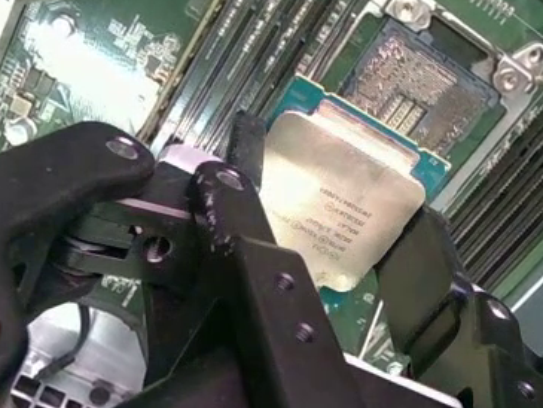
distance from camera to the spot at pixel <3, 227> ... 76 millimeters
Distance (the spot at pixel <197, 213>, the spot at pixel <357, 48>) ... 131 millimeters
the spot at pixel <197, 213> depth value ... 104 millimeters
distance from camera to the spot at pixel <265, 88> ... 220 millimeters
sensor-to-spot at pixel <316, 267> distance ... 154 millimeters
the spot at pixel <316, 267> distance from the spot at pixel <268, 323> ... 79 millimeters
